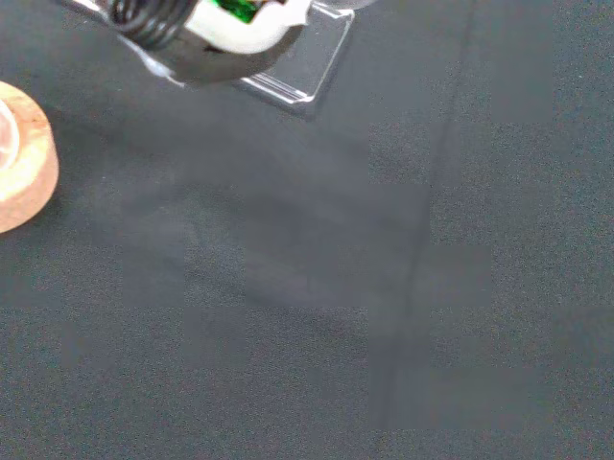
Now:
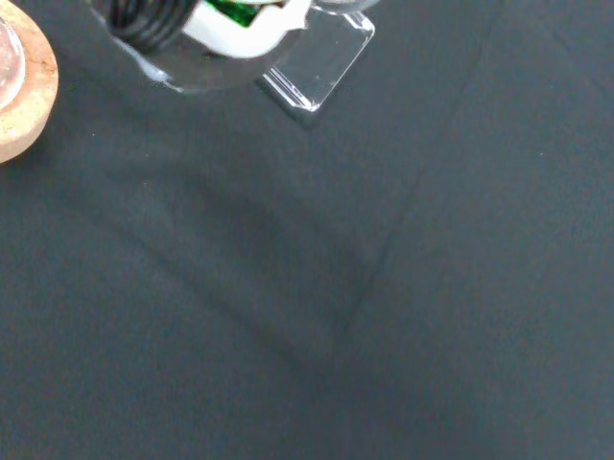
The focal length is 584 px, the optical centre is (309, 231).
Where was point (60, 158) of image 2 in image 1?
[78, 205]
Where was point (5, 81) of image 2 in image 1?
[3, 147]
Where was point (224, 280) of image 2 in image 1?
[263, 277]
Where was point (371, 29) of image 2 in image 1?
[350, 13]
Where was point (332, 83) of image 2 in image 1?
[323, 72]
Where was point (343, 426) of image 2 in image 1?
[436, 396]
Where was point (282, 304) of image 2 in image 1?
[330, 286]
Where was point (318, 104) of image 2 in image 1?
[313, 94]
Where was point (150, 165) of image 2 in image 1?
[162, 190]
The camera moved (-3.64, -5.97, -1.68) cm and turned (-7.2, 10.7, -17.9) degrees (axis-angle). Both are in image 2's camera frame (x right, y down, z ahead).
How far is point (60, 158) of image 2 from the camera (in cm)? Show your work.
Match in image 1: (78, 205)
Lens distortion: small
With the camera's turn undone = (78, 205) rotated by (7.2, -10.7, 17.9) degrees = (-31, 28)
Shift in y = 28 - 158 = -130 px
Pixels from centre = 28 - 231 = -203 px
Depth = (focal length × move down - pixels from centre × move ahead) / shift = (584 × (-5.97) - (-203) × (-1.68)) / (-130) = (-3486.48 - 341.04) / (-130) = -3827.52 / (-130) = 29.4 cm
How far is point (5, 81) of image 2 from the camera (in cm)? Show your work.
Match in image 1: (3, 147)
Lens distortion: small
With the camera's turn undone = (3, 147) rotated by (7.2, -10.7, 17.9) degrees = (-105, -70)
Shift in y = -70 - 81 = -151 px
Pixels from centre = -70 - 231 = -301 px
Depth = (focal length × move down - pixels from centre × move ahead) / shift = (584 × (-5.97) - (-301) × (-1.68)) / (-151) = (-3486.48 - 505.68) / (-151) = -3992.16 / (-151) = 26.4 cm
